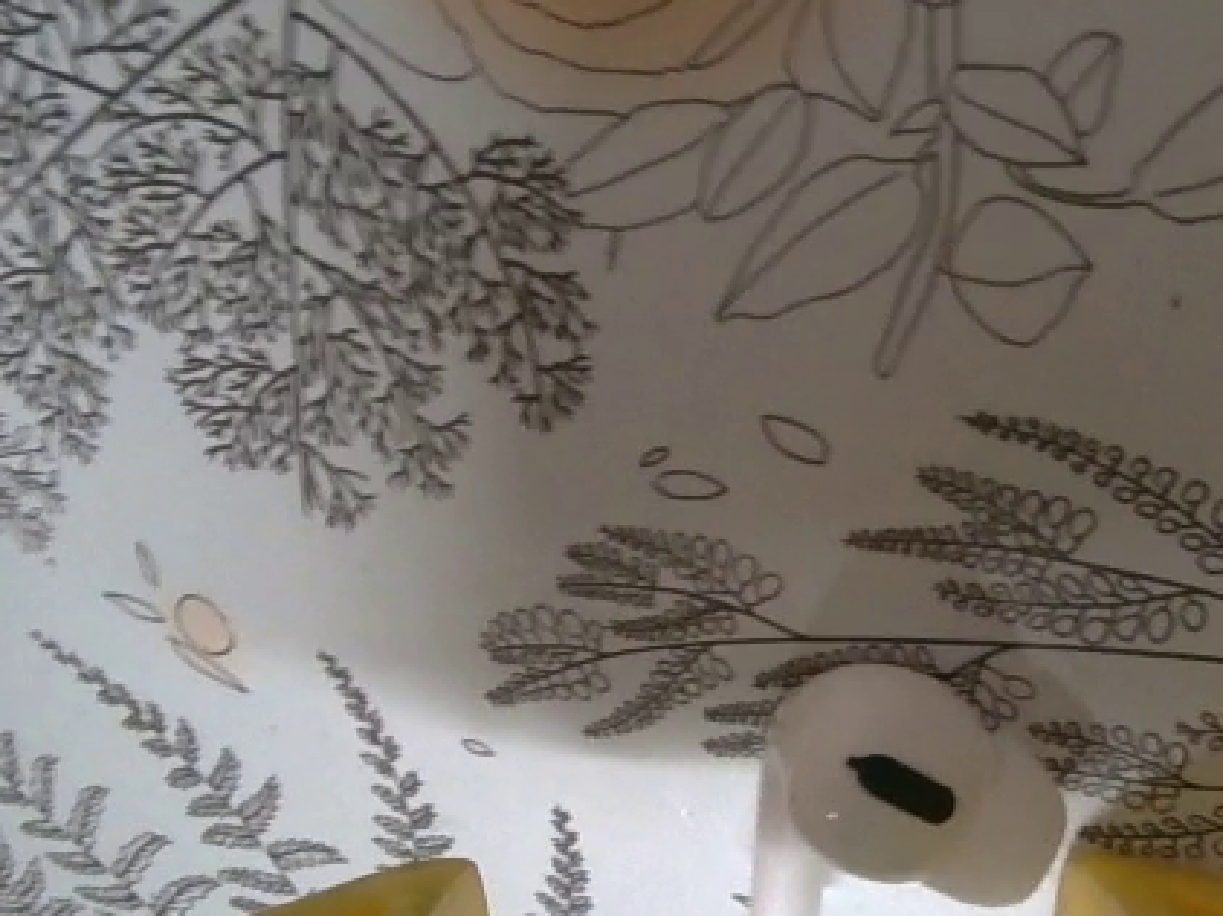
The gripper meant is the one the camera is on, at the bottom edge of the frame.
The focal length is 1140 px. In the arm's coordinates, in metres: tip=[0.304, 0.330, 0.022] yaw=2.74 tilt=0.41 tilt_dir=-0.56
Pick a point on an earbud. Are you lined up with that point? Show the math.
Earbud: at (885, 778)
Going straight down, the gripper lands at: (794, 873)
Offset right in the image ~ 0.009 m
Offset up in the image ~ 0.015 m
Image right, in the arm's axes = (cos(yaw), sin(yaw)) = (cos(2.74), sin(2.74)) = (-0.920, 0.391)
Image up, in the arm's axes = (-sin(yaw), cos(yaw)) = (-0.391, -0.920)
Move = offset right * image right + offset up * image up = 0.009 * (-0.920, 0.391) + 0.015 * (-0.391, -0.920) = (-0.014, -0.010) m
Target = tip + move = (0.304, 0.330) + (-0.014, -0.010) = (0.290, 0.320) m
Length of the move = sqrt((-0.014)**2 + (-0.010)**2) = 0.017 m
Lined up (within 0.02 m)? 0.017 < 0.02, so yes
